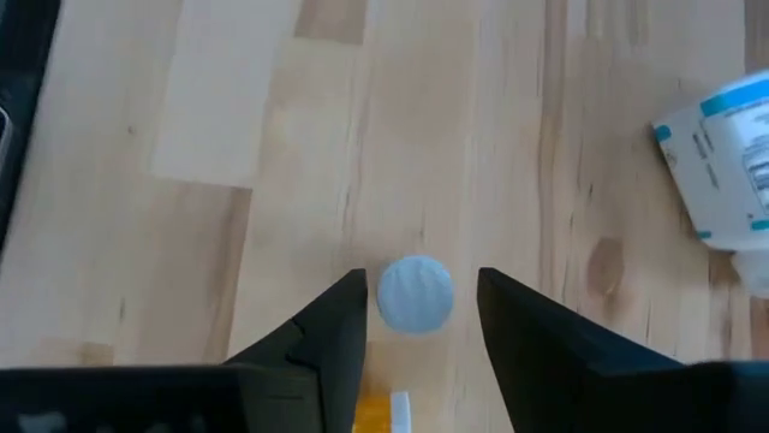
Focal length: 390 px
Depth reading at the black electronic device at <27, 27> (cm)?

16.1

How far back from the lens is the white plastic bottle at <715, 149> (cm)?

14.9

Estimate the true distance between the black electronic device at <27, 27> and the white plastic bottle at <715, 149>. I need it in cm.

28.2

